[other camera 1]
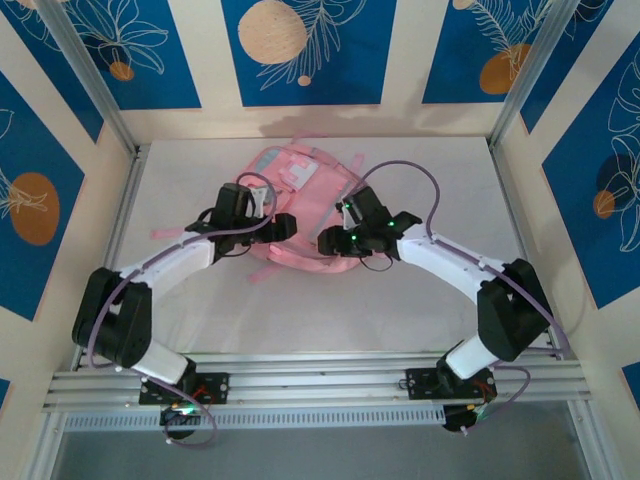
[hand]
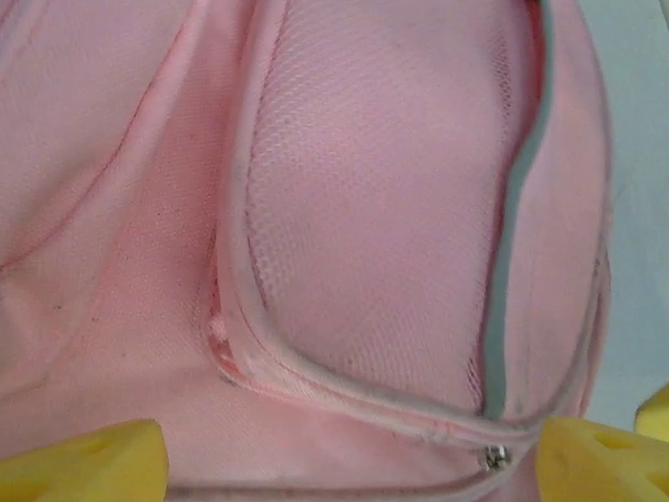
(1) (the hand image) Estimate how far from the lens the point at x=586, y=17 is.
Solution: 46.1 cm
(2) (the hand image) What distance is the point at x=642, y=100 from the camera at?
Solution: 49.5 cm
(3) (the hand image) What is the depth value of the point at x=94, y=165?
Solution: 10.9 cm
